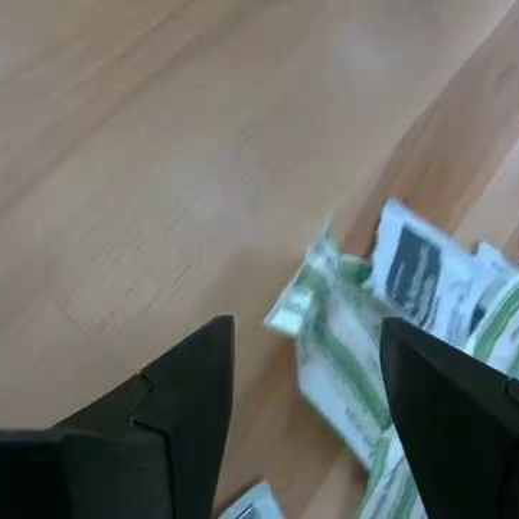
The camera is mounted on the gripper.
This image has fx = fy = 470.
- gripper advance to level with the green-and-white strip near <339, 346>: 31 millimeters
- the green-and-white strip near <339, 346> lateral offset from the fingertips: Right: 12 millimeters
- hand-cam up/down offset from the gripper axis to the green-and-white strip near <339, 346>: Down: 19 millimeters
